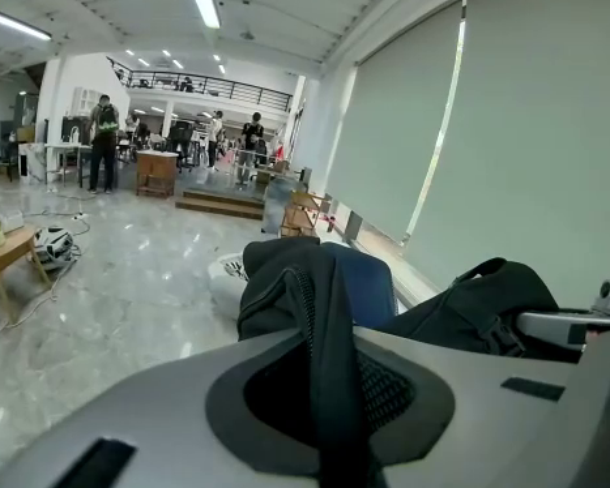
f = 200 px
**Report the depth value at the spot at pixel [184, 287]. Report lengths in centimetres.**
Approximately 140.6 cm.

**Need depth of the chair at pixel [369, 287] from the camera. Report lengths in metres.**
0.675 m or so.

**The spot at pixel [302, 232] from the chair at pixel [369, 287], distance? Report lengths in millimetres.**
They're about 1896 mm apart.

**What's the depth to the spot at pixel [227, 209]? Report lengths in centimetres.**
300.7 cm or so.

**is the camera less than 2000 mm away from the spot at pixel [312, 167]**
No.

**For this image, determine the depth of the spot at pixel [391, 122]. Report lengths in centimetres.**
The depth is 131.0 cm.

